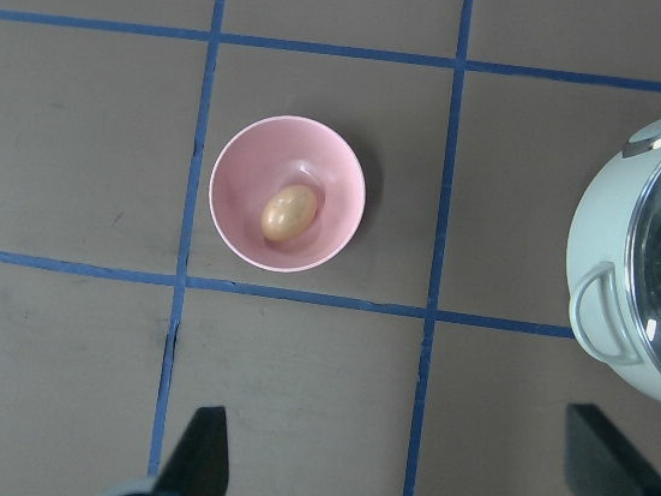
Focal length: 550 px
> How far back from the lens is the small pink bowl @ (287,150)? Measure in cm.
51.3 centimeters
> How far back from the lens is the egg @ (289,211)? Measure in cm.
50.1 centimeters
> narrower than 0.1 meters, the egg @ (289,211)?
yep
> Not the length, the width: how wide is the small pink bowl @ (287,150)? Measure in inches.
5.3 inches
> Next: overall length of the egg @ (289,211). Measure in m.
0.060 meters
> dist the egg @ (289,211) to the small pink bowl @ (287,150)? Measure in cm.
5.8 centimeters
